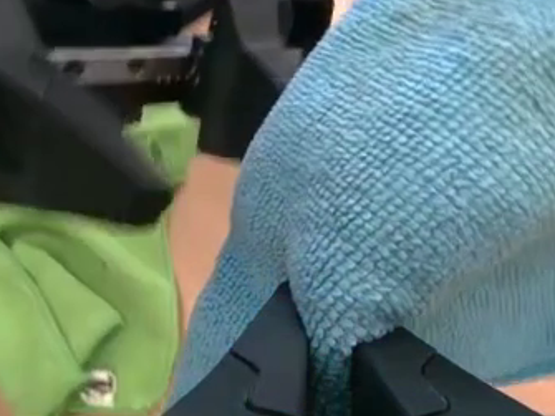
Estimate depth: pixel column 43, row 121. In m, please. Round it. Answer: It's about 0.11 meters away.
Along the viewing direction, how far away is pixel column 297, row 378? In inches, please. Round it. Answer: The depth is 3 inches.
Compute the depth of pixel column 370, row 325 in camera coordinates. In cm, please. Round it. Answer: Roughly 8 centimeters from the viewpoint.
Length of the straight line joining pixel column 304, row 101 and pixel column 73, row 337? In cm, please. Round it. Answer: Looks like 30 centimeters.
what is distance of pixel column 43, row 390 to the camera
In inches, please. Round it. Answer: 13 inches or so.
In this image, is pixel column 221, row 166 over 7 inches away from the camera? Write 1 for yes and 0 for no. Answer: 1
